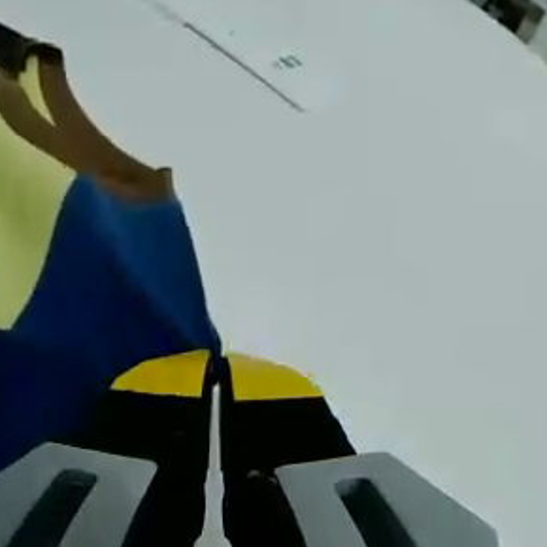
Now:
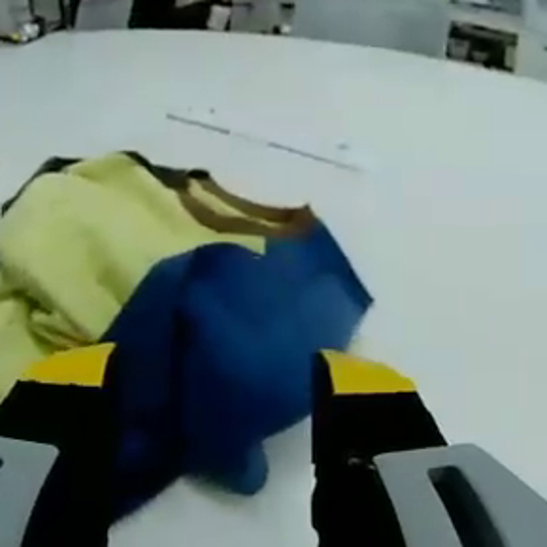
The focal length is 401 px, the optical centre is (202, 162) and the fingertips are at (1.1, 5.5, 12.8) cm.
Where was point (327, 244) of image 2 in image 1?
[172, 232]
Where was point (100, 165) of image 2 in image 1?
out of view
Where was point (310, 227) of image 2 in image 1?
[157, 201]
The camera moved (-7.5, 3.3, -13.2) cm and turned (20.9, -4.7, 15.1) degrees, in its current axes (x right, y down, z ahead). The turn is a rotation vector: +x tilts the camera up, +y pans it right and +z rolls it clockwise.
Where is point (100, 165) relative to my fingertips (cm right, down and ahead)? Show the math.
Match in image 1: out of view, so can't triangulate
Estimated depth ≈ 33.7 cm
Right of the camera ≈ -8.8 cm
Down from the camera ≈ 0.2 cm
From the fingertips = (right, down, depth) - fingertips = (-8.8, 0.2, 33.7) - (1.1, 5.5, 12.8) = (-9.9, -5.3, 20.9) cm
Would the fingertips close on that exact spot? no
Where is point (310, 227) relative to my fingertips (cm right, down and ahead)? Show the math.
Match in image 1: (157, 201)
Lens distortion: small
With the camera's turn undone = (157, 201) rotated by (-20.9, 4.7, -15.1) degrees = (221, 367)
Disparity in y = 367 - 227 = 140 px
Pixels from centre = 367 - 162 = 205 px
Depth = (focal length · move down - pixels from centre · move ahead) / disparity = (401 · 3.3 - 205 · (-13.2)) / 140 = (1323.3 - (-2706)) / 140 = 4029.3 / 140 = 28.8 cm
Right of the camera ≈ 8.0 cm
Down from the camera ≈ 4.8 cm
From the fingertips = (right, down, depth) - fingertips = (8.0, 4.8, 28.8) - (1.1, 5.5, 12.8) = (6.9, -0.7, 16.0) cm
Would the fingertips close on that exact spot? no
